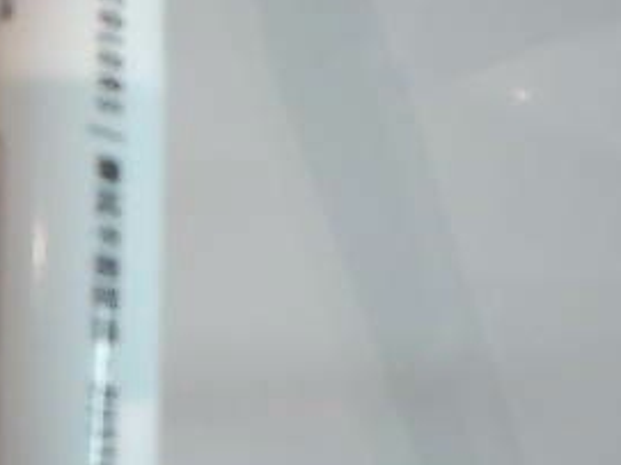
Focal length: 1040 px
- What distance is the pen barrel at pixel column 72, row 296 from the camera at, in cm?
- The depth is 7.7 cm.
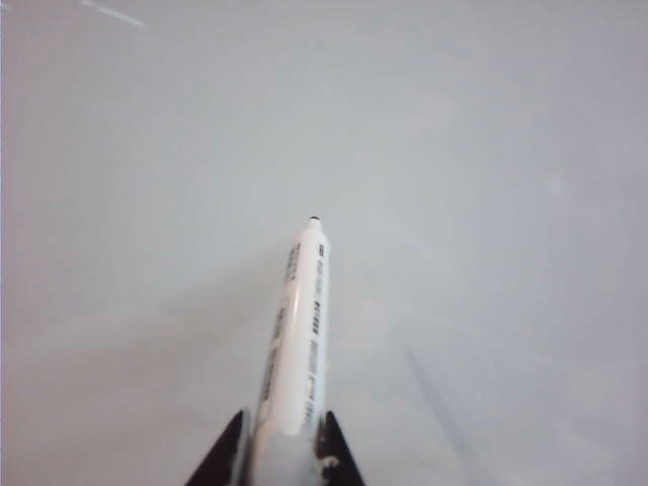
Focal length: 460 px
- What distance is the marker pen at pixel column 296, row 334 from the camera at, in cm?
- The depth is 12.0 cm.
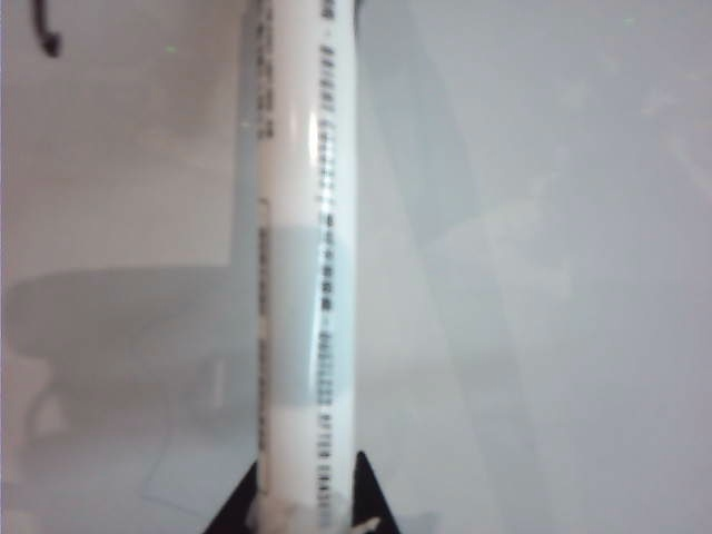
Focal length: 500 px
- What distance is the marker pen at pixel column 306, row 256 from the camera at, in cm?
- The depth is 7.8 cm.
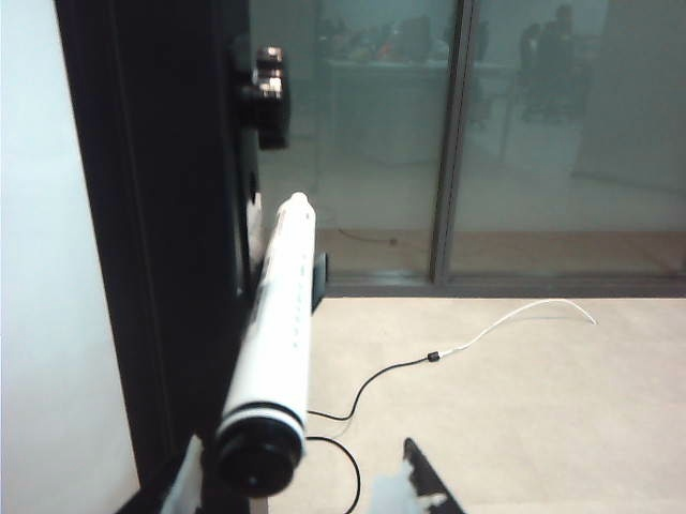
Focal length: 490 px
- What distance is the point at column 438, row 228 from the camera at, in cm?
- The depth is 174.7 cm.
